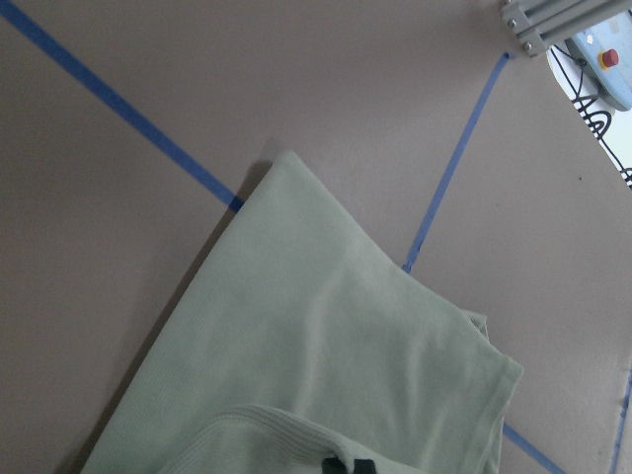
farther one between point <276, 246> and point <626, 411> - point <626, 411>
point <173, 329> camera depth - 28.5 cm
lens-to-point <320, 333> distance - 34.0 cm
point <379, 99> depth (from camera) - 40.6 cm
